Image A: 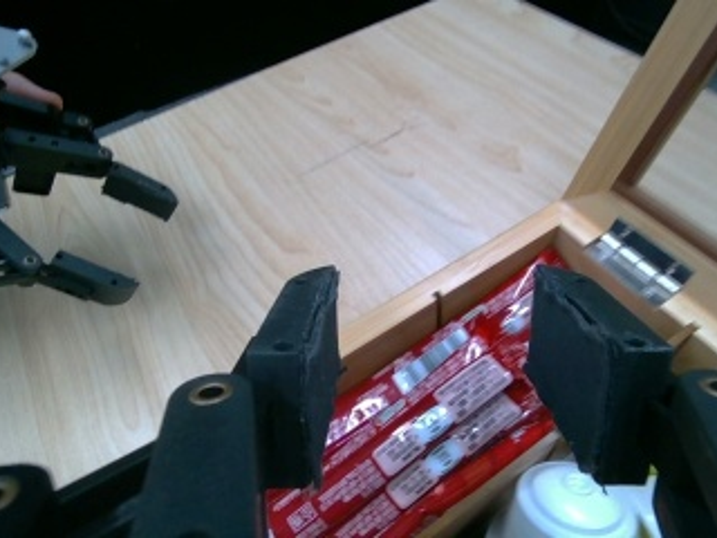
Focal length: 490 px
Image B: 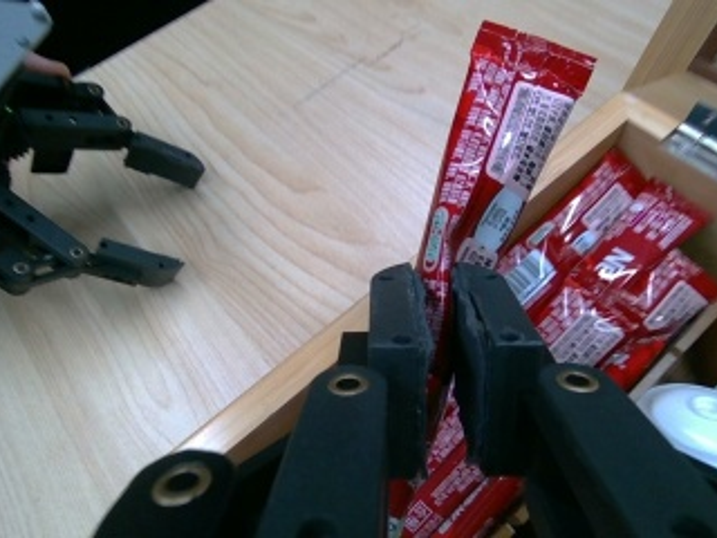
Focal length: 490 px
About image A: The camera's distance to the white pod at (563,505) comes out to 14.6 cm.
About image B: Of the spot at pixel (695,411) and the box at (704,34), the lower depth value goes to the spot at pixel (695,411).
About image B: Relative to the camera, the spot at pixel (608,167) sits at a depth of 18.9 cm.
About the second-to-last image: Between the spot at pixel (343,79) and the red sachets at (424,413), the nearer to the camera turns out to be the red sachets at (424,413).
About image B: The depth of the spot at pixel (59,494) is 22.5 cm.
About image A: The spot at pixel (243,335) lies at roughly 28.8 cm from the camera.
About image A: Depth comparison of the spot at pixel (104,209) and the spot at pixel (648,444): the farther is the spot at pixel (104,209).
